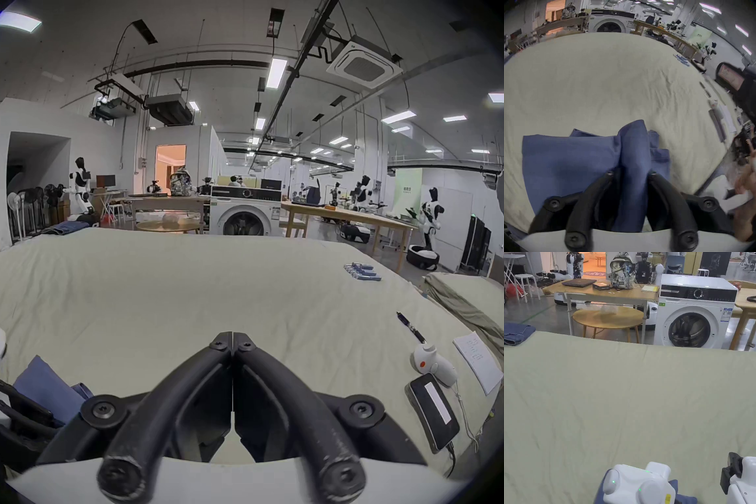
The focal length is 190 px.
depth to the spot at (257, 145)	7.75 m
real distance the spot at (174, 156) to the spot at (128, 221)	3.34 m
lens-to-spot at (360, 231) distance	3.82 m
